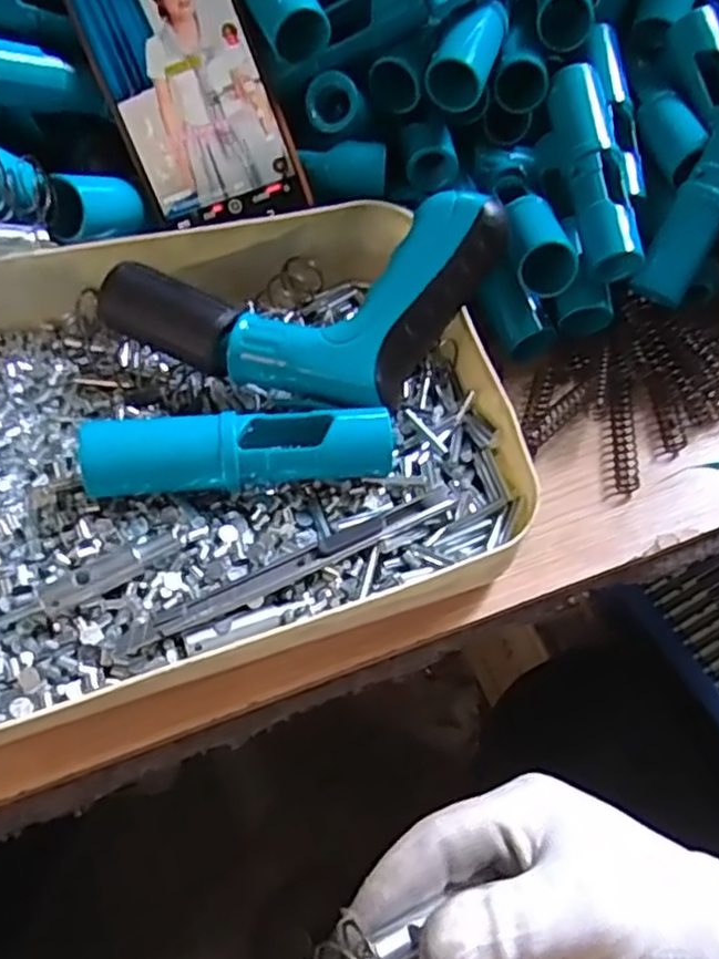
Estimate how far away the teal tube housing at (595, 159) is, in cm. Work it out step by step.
Opposite edges: (565, 66), (625, 279)
Real size ≈ 11.8 cm
Apparent size = √((625 - 565)² + (279 - 66)²) = 221 px
Focal length ≈ 730 px
Depth = focal length · real size / apparent size = 730 · 11.8 / 221 = 39.0 cm
